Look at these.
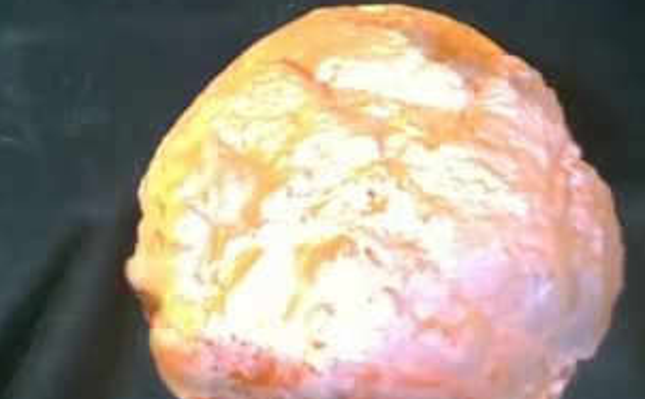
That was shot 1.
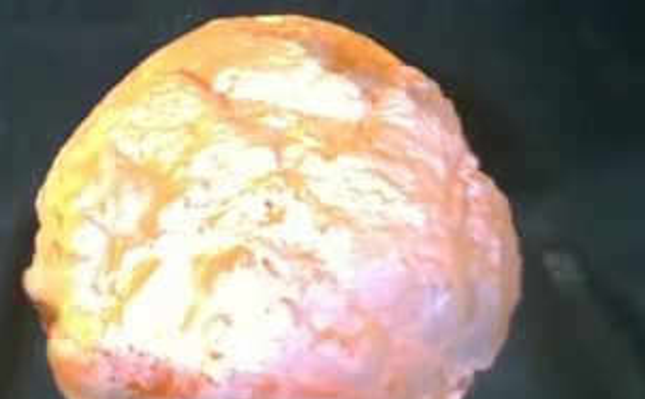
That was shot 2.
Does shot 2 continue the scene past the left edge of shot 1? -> No
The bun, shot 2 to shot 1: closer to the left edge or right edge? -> Right edge
